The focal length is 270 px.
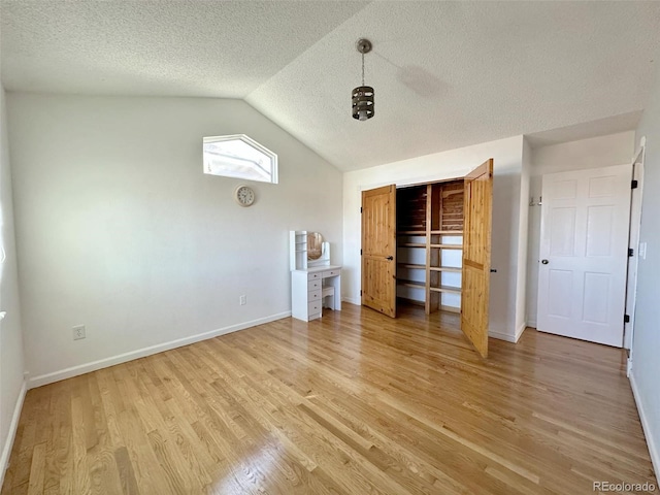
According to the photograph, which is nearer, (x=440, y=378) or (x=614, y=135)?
(x=440, y=378)

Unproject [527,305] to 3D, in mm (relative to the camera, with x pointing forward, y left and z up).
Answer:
(3711, -2670, -788)

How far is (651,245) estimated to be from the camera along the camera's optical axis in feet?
6.35

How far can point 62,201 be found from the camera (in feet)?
8.04

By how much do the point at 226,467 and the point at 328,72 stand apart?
3298mm

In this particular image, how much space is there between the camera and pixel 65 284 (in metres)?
2.50

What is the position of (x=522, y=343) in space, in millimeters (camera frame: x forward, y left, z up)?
(3191, -2237, -1121)

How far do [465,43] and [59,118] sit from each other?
11.5ft

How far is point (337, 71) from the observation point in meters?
2.73

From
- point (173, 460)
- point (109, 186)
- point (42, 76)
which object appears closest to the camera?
point (173, 460)

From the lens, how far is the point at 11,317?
2.03 meters

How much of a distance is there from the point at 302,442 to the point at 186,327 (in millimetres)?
2183

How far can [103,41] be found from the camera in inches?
74.4

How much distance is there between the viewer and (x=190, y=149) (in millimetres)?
3207

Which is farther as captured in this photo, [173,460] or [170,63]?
[170,63]

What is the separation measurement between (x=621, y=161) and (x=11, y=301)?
5.90 metres

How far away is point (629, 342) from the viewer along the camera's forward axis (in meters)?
2.93

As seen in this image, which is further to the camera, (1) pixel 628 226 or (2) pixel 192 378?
(1) pixel 628 226

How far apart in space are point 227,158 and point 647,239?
166 inches

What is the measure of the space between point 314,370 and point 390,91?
291 cm

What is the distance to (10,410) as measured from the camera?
1824mm

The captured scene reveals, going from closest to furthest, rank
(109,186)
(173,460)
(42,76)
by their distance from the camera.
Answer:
(173,460)
(42,76)
(109,186)

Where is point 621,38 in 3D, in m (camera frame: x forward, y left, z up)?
(1.91, -2.03, 1.45)
